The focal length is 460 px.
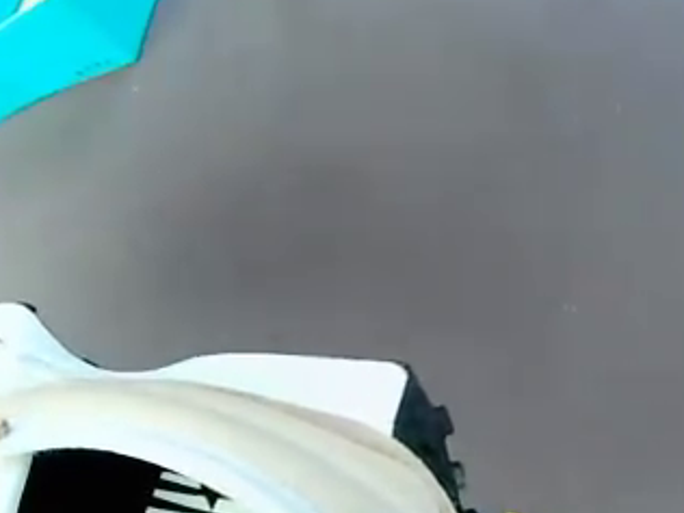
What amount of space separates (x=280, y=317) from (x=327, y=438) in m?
0.248

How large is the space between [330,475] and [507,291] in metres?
0.253

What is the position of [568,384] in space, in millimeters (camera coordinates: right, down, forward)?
(158, 88, 284)

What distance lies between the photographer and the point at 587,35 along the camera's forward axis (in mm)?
308

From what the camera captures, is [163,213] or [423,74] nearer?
[423,74]

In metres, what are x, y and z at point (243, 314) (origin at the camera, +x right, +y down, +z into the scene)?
(-0.075, 0.041, 0.337)

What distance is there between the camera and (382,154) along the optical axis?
32.9 centimetres

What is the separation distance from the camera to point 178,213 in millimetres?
358

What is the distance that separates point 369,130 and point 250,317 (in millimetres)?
160

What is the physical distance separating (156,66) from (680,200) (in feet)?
1.523

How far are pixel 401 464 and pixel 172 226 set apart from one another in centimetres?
31.9

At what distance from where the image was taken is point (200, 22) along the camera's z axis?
1.245ft

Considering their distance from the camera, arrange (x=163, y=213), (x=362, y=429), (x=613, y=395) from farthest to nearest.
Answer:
(x=163, y=213), (x=613, y=395), (x=362, y=429)

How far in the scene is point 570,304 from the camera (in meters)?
0.290

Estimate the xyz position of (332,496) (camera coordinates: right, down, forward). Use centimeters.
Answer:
(-0.3, 4.1, 7.3)

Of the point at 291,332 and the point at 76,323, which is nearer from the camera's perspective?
the point at 291,332

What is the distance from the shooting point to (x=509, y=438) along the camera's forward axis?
289 mm

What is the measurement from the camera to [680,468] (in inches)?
10.07

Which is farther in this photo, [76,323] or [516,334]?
[76,323]

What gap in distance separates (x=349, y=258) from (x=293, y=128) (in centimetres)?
11.2

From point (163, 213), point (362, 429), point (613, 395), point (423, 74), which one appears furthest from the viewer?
point (163, 213)

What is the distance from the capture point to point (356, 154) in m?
0.333

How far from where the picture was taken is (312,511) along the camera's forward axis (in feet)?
0.227
